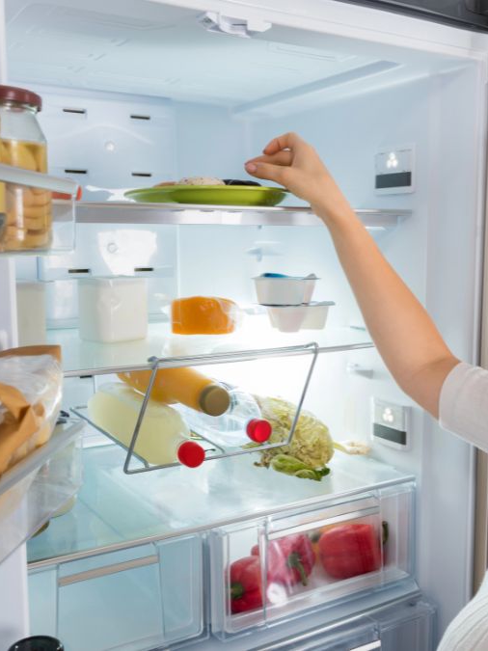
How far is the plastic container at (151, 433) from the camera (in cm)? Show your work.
Opposite edges: (89, 397), (180, 461)
Physical span ≈ 20.4 cm
Span in the image = √((180 - 89)² + (461 - 397)²) = 111 px
Focal length ≈ 740 px
Distance from the camera = focal length · physical span / span in the image = 740 · 20.4 / 111 = 136.0 cm
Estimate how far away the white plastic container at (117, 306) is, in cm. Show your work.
Opposite edges: (78, 309), (148, 309)
Physical span ≈ 12.2 cm
Span in the image = 148 - 78 = 70 px
Distance from the camera = focal length · physical span / span in the image = 740 · 12.2 / 70 = 129.0 cm
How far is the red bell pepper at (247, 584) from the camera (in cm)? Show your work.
Opposite edges: (244, 557), (247, 612)
Physical span ≈ 10.1 cm
Span in the image = √((247 - 244)² + (612 - 557)²) = 55 px
Distance from the camera = focal length · physical span / span in the image = 740 · 10.1 / 55 = 135.9 cm
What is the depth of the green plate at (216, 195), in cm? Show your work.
Opposite edges: (126, 195), (286, 195)
Physical span ≈ 25.6 cm
Span in the image = 286 - 126 = 160 px
Distance from the camera = focal length · physical span / span in the image = 740 · 25.6 / 160 = 118.4 cm
